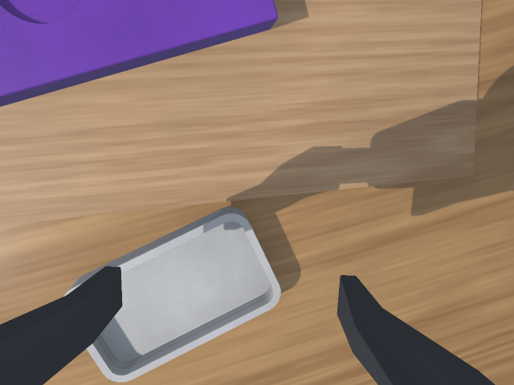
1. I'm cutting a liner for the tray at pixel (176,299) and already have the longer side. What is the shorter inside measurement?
~2 inches
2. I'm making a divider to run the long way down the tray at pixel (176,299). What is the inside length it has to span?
~4 inches
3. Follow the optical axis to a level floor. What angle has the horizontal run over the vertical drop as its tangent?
~14°
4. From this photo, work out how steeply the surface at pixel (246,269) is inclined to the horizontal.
~0°
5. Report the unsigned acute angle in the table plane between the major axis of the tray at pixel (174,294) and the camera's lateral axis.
~25°
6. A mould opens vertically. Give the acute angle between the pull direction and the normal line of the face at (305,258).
~0°
